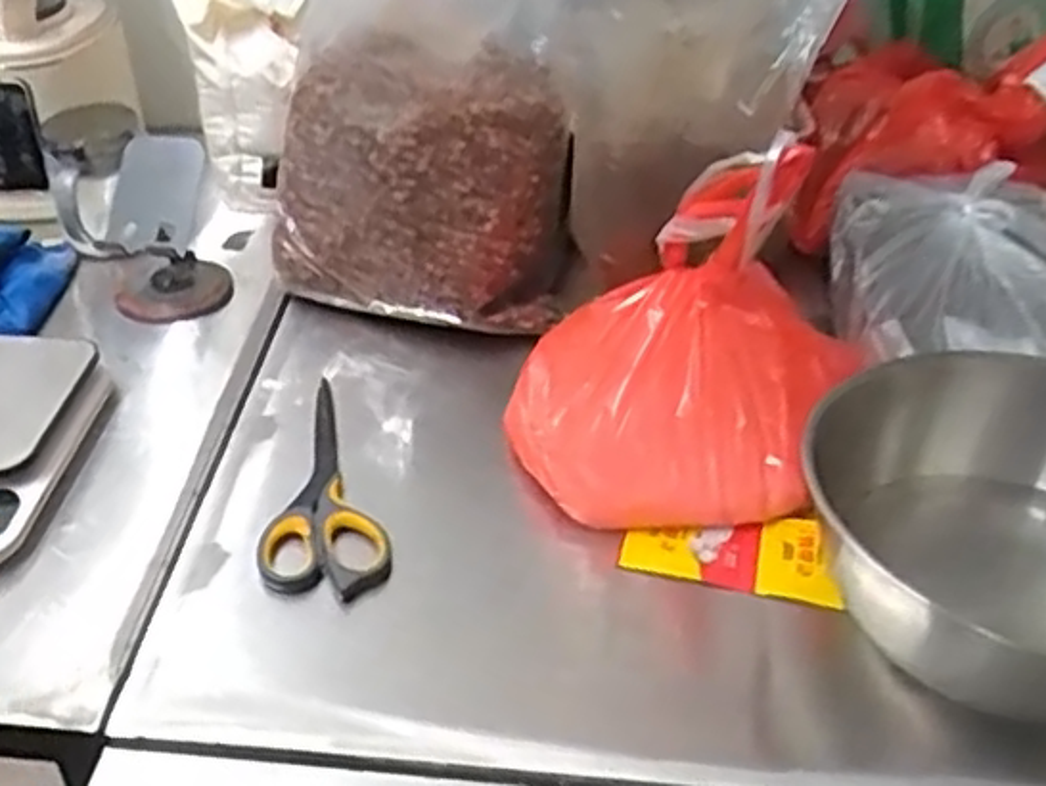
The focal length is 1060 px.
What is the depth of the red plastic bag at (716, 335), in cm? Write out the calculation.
Opposite edges: (783, 131), (780, 518)
Physical size ≈ 21.7 cm
Apparent size = √((783 - 780)² + (518 - 131)²) = 387 px
Distance from the camera = focal length · physical size / apparent size = 1060 · 21.7 / 387 = 59.4 cm
